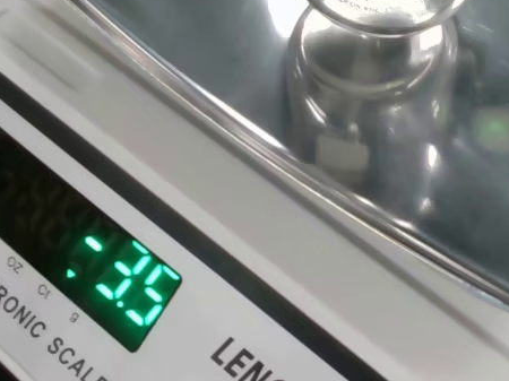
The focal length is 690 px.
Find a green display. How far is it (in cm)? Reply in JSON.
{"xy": [69, 241], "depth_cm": 19.2}
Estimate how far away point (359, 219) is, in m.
0.15
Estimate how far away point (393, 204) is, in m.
0.16
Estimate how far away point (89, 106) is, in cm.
19.2
